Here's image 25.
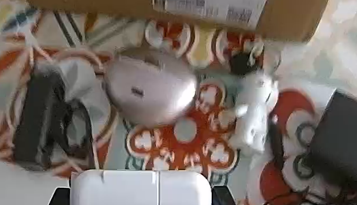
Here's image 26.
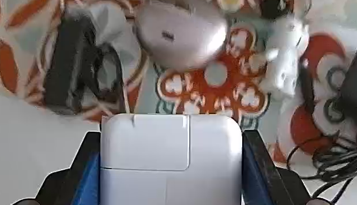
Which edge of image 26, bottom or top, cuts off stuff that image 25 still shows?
top
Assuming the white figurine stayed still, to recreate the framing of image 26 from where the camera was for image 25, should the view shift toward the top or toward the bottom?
toward the bottom
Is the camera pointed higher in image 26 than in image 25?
no
